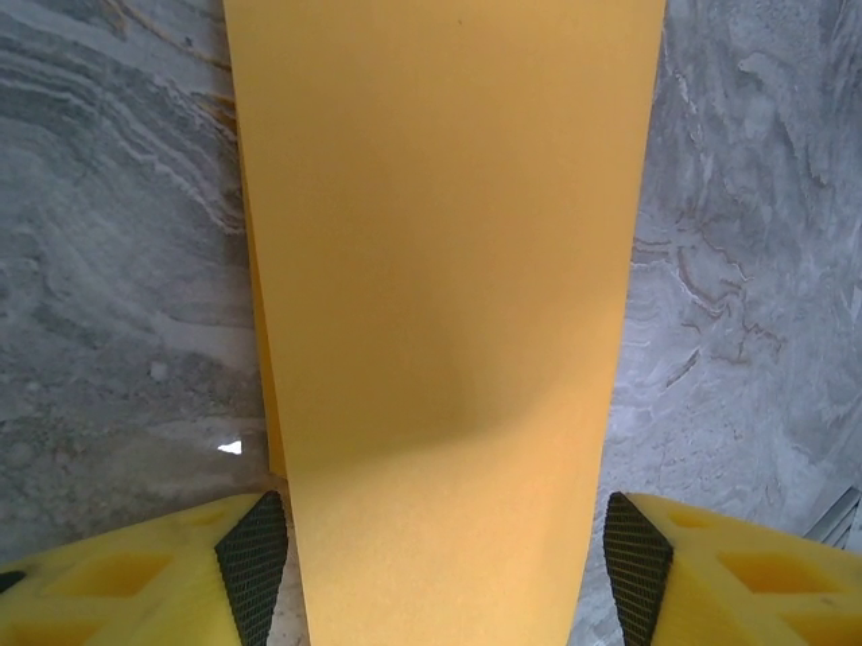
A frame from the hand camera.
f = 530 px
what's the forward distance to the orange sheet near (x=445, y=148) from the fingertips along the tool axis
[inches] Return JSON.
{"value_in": 1.2}
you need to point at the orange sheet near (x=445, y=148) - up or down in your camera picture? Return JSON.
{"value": "up"}
